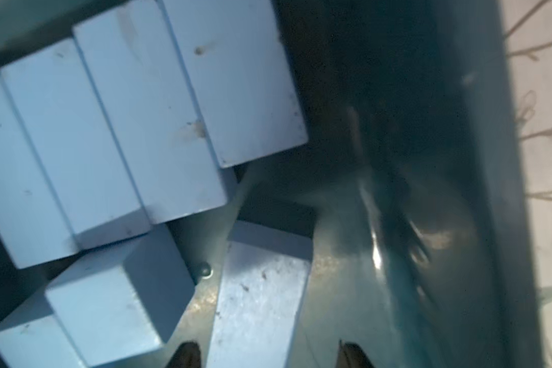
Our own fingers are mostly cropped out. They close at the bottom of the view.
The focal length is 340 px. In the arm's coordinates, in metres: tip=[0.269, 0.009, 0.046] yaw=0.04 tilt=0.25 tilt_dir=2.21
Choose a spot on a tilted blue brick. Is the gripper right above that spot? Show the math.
Tilted blue brick: at (260, 294)
Going straight down, the gripper lands at: (279, 319)
Gap right in the image ≈ -0.007 m
Gap up in the image ≈ 0.008 m
Image right, in the arm's axes = (cos(yaw), sin(yaw)) = (cos(0.04), sin(0.04)) = (0.999, 0.040)
Image up, in the arm's axes = (-sin(yaw), cos(yaw)) = (-0.040, 0.999)
Move = gap right × image right + gap up × image up = -0.007 × (0.999, 0.040) + 0.008 × (-0.040, 0.999) = (-0.007, 0.008) m
New position = tip + move = (0.269, 0.009) + (-0.007, 0.008) = (0.262, 0.017) m
Distance to move = √((-0.007)² + 0.008²) = 0.011 m
Lined up (within 0.02 m)? 0.011 < 0.02, so yes
